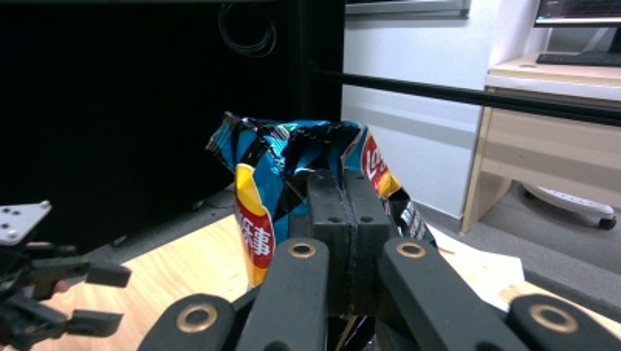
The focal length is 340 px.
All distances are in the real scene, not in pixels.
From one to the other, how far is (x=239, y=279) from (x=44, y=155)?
39.36 inches

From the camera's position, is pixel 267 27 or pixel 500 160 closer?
pixel 500 160

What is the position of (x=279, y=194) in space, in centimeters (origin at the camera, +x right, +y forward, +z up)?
(-1.1, 11.6, -0.6)

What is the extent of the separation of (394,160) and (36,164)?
141.5cm

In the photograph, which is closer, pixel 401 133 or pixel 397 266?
pixel 397 266

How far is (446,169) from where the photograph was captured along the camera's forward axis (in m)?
1.481

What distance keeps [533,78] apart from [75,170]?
161.3 centimetres

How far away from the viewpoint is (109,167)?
1.237 metres

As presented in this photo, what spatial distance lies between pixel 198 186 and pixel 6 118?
708mm

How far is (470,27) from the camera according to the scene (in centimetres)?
121.6

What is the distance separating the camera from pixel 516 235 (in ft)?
4.985

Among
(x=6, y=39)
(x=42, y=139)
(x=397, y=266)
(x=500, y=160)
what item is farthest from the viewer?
(x=500, y=160)

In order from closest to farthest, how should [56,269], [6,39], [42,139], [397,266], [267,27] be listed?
[397,266], [56,269], [6,39], [42,139], [267,27]

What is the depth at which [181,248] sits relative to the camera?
0.554 m

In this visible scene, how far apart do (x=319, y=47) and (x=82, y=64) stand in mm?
890

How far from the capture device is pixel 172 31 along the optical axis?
4.054ft

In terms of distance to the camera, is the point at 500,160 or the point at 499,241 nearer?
the point at 500,160

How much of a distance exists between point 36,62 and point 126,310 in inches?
37.65

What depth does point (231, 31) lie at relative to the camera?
1397mm

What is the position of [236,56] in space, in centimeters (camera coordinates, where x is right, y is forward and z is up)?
(-32.1, 144.4, 51.5)

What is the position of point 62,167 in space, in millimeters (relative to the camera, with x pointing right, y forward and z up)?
(-848, 1132, 26)

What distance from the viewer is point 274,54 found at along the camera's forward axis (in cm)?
155.8

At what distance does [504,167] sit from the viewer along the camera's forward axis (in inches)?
53.33
